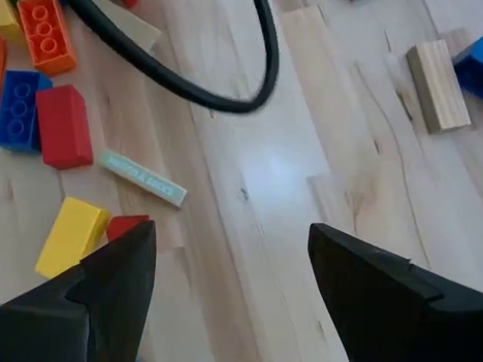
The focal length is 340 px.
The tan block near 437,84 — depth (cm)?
27.0 cm
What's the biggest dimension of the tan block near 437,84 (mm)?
76 mm
